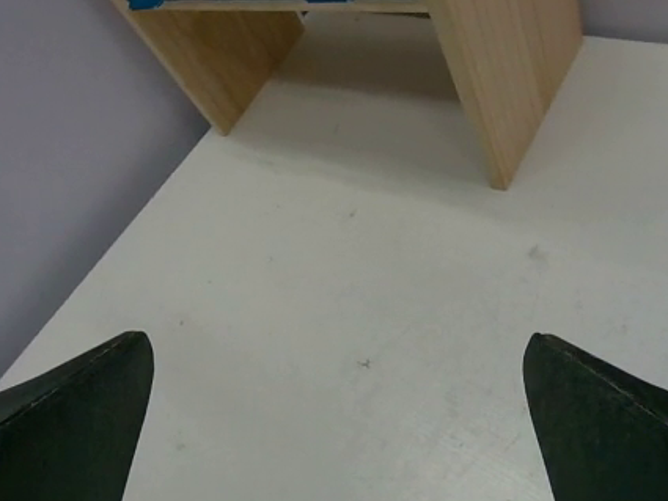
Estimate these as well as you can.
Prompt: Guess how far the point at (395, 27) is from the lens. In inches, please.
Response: Its depth is about 30.5in.

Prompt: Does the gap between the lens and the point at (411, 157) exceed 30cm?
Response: Yes

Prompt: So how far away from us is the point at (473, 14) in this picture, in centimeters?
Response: 44.7cm from the camera.

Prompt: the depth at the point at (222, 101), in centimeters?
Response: Roughly 77.8cm.

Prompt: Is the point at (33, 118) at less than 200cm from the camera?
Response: Yes

